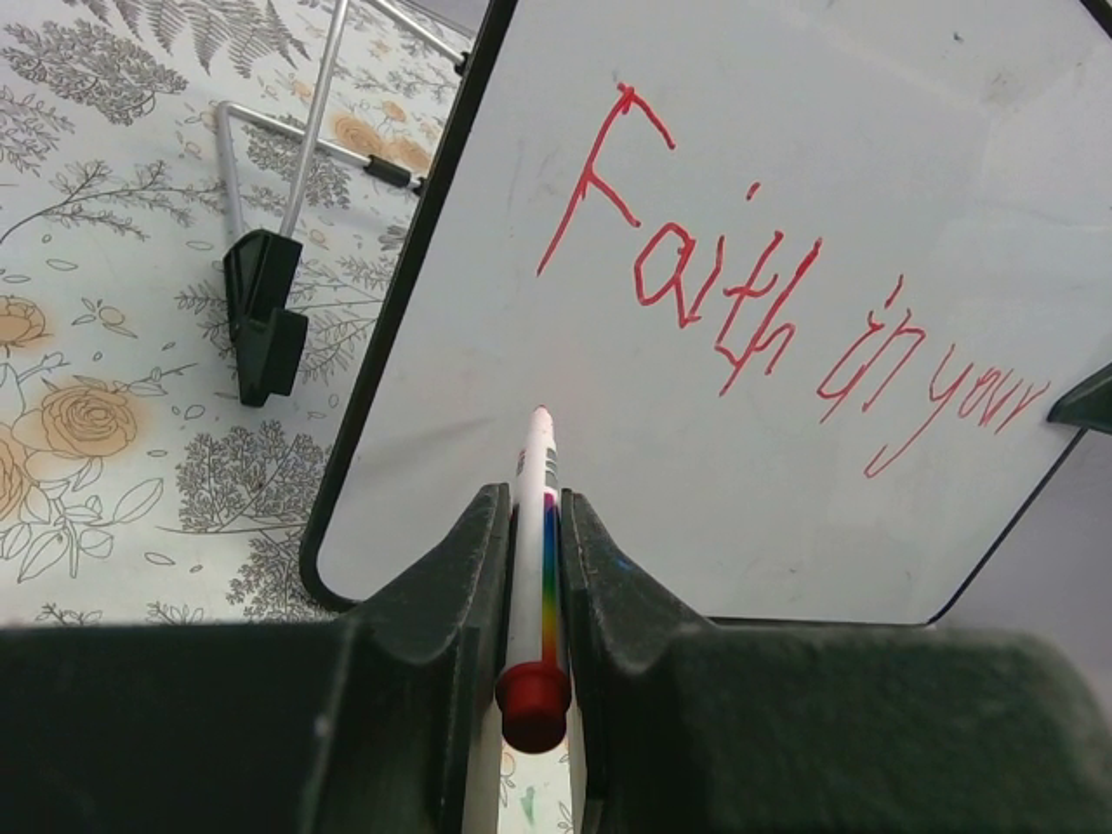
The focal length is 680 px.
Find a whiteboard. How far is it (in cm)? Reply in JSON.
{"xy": [871, 181], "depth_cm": 25.1}
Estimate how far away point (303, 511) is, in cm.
25.4
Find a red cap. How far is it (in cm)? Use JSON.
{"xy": [534, 690], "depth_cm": 8.6}
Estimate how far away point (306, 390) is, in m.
0.283
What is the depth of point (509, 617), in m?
0.102
